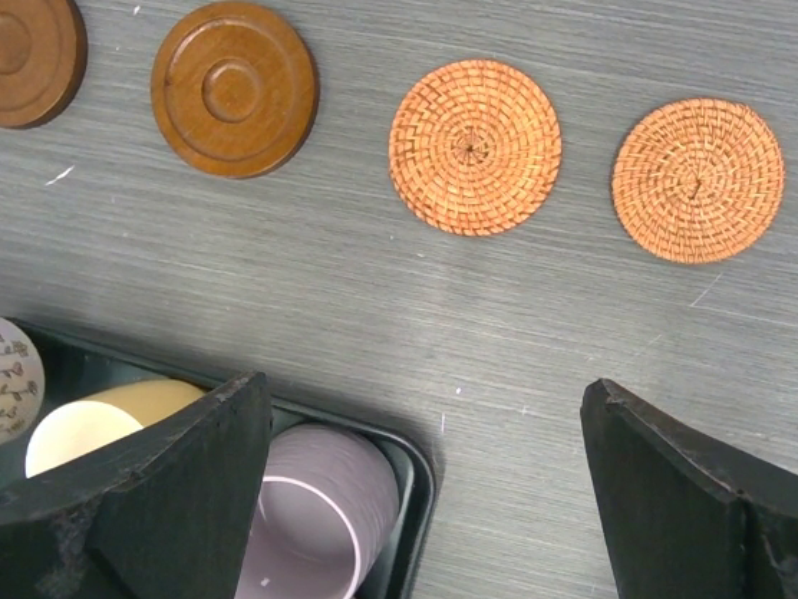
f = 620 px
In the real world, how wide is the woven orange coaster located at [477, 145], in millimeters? It measures about 106 millimeters.
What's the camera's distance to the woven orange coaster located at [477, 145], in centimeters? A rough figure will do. Depth: 38 centimeters.
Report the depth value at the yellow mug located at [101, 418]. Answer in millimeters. Around 329 millimeters.
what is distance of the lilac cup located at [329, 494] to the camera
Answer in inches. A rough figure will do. The camera is 13 inches from the lilac cup located at [329, 494].
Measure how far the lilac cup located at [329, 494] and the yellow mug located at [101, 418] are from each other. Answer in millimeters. About 128 millimeters apart.
